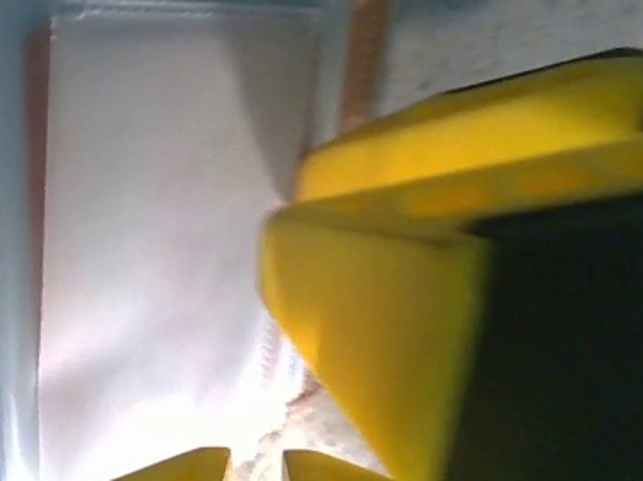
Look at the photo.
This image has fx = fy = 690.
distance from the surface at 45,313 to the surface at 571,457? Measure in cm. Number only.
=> 7.1
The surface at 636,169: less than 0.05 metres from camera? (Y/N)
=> N
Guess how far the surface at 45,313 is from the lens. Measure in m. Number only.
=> 0.097
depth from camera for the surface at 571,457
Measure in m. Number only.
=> 0.081
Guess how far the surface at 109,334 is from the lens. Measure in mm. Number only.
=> 106
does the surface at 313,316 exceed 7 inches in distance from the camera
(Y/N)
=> N
